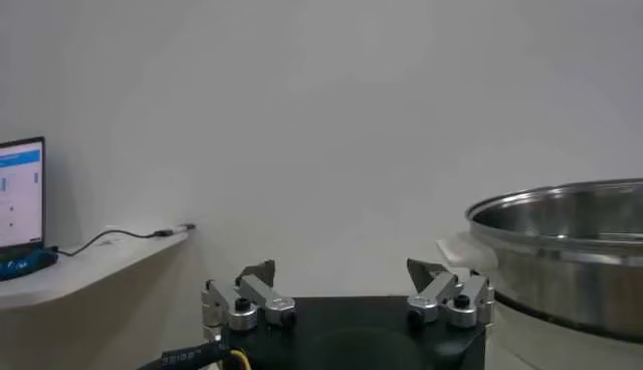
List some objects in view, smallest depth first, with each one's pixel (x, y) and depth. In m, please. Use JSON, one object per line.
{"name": "stainless steel pot", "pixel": [570, 254], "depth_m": 0.248}
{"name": "laptop", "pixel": [22, 163], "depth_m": 0.733}

